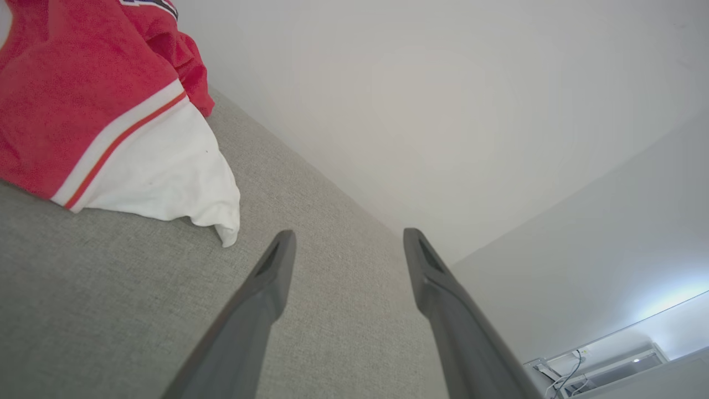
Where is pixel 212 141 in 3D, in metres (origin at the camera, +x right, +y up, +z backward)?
(-0.115, 0.040, -0.219)

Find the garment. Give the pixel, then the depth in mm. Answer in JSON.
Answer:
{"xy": [94, 110], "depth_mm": 150}

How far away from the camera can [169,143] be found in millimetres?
189

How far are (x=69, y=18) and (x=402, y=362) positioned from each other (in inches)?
14.20

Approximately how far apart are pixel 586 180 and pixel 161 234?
855 millimetres

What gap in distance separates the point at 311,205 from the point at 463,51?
0.405 metres

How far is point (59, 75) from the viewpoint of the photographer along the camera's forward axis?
0.446 feet

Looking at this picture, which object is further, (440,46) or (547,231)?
(547,231)

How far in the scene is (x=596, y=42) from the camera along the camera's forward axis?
0.485 meters

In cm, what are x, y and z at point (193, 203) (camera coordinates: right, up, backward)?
(-11.4, -0.9, -19.0)

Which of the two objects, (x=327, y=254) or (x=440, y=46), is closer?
(x=327, y=254)

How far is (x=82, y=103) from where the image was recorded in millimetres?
145

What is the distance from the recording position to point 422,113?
1.831 ft

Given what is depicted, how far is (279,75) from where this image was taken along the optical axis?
51.3cm

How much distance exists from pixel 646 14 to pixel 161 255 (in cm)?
80.7

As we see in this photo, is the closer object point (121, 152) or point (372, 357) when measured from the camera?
point (121, 152)

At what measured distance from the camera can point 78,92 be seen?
14.3 cm

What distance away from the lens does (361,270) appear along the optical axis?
310mm
